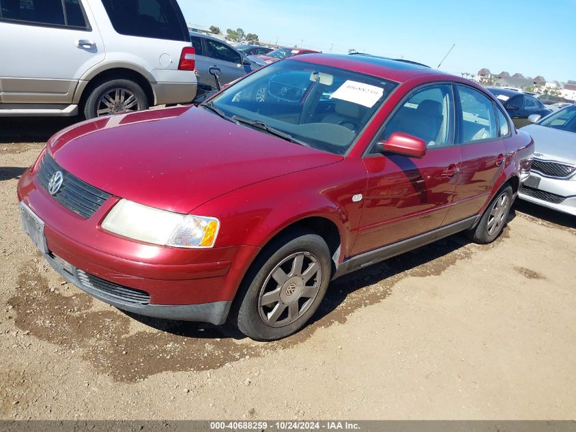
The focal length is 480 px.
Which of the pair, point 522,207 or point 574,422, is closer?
point 574,422

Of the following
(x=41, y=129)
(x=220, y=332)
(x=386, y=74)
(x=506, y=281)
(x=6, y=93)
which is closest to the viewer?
(x=220, y=332)

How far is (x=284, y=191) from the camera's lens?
2650 mm

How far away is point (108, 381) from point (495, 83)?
51.4m

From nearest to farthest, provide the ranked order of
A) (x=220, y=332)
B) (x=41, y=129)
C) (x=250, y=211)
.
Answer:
(x=250, y=211), (x=220, y=332), (x=41, y=129)

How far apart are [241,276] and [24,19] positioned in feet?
15.0

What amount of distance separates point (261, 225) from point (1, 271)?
1.95 meters

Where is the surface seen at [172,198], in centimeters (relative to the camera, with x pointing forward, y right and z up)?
(238, -58, 9)

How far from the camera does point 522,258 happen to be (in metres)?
5.11

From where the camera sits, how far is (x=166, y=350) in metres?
2.77

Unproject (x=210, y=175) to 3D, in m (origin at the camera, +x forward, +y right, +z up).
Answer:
(2.57, -0.42, 0.22)

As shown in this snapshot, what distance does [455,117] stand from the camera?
3.98 meters

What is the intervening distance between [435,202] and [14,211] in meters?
3.52

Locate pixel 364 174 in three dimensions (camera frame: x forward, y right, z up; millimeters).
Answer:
(3078, 497, 269)

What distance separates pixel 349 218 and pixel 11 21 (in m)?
4.53

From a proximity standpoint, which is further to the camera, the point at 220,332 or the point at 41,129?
the point at 41,129

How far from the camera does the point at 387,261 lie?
4.46 meters

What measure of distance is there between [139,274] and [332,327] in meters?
1.47

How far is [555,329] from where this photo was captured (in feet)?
12.5

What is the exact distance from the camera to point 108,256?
2.35 metres

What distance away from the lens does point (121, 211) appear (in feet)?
7.86

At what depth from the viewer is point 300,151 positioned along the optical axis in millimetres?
3002

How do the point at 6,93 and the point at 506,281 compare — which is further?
the point at 6,93
